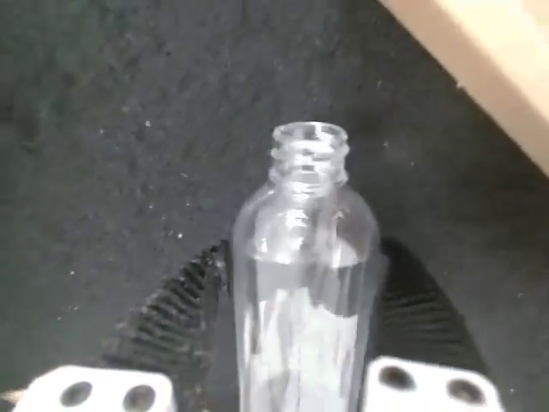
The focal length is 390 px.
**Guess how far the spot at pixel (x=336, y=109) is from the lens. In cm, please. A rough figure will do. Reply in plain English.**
The spot at pixel (x=336, y=109) sits 11 cm from the camera.

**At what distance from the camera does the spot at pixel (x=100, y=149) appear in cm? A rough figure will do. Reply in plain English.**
From the viewpoint of this photo, the spot at pixel (x=100, y=149) is 12 cm away.

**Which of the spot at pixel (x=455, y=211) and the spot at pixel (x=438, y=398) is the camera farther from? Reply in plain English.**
Measured from the camera, the farther of the spot at pixel (x=455, y=211) and the spot at pixel (x=438, y=398) is the spot at pixel (x=455, y=211).

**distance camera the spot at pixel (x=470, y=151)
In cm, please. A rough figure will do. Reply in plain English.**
The distance between the lens and the spot at pixel (x=470, y=151) is 12 cm.

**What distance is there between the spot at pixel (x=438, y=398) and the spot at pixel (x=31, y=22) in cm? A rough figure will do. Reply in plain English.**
distance from the spot at pixel (x=438, y=398) to the spot at pixel (x=31, y=22) is roughly 13 cm

